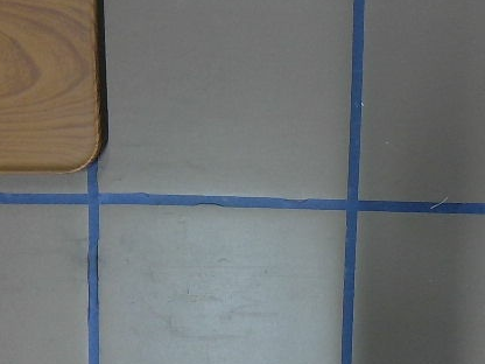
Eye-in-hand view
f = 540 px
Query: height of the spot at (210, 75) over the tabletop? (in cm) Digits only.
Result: 0.0
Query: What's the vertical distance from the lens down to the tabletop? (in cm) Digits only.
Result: 49.8
